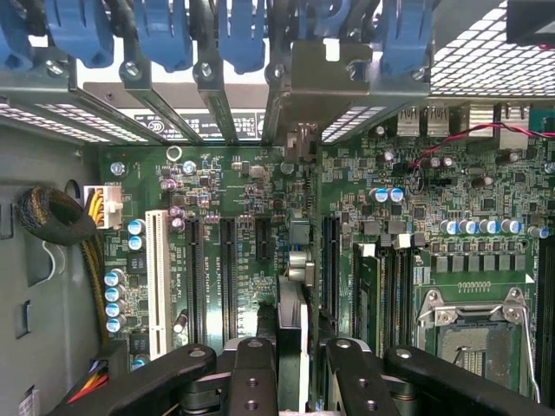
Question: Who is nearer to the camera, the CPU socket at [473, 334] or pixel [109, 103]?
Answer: Pixel [109, 103].

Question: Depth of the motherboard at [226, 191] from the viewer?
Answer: ~0.206 metres.

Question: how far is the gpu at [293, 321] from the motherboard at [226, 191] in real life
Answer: ~0.103 metres.

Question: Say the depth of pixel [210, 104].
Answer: ~0.114 metres.

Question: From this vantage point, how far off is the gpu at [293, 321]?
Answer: ~0.125 metres.

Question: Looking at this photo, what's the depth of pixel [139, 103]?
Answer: ~0.118 metres.

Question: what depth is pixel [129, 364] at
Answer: ~0.202 metres.

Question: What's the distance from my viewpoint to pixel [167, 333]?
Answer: ~0.198 metres.

